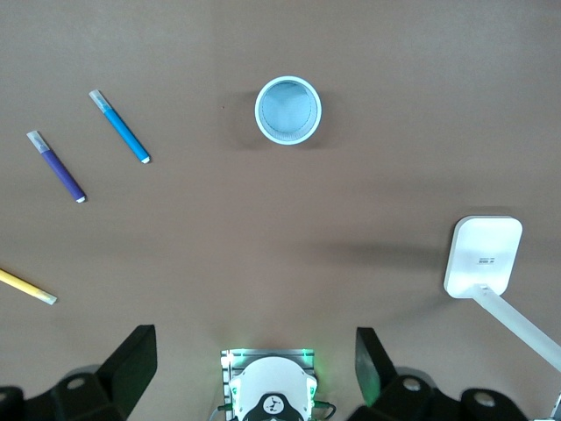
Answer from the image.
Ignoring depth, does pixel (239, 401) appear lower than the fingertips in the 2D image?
yes
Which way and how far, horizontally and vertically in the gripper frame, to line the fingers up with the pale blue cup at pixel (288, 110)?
right 2.5 centimetres and up 17.8 centimetres
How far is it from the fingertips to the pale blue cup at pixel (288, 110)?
44.5 centimetres
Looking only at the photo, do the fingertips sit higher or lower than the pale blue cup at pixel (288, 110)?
lower
